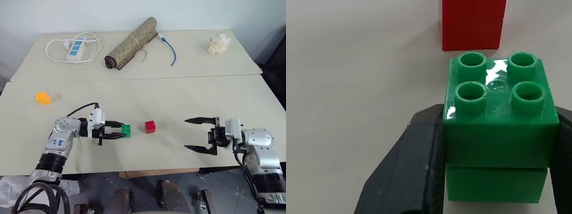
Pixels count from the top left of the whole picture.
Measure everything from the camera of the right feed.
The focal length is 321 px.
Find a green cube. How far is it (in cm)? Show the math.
Position in the image: (497, 118)
Opposite edges: (443, 110), (555, 110)
Apparent span = 555 − 443 = 112 px
Physical span ≈ 3.1 cm
Distance from the camera = focal length × physical span ÷ apparent span = 321 × 3.1 ÷ 112 = 8.9 cm
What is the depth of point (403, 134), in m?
0.08
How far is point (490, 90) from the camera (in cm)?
9.6
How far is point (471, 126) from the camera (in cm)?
8.6
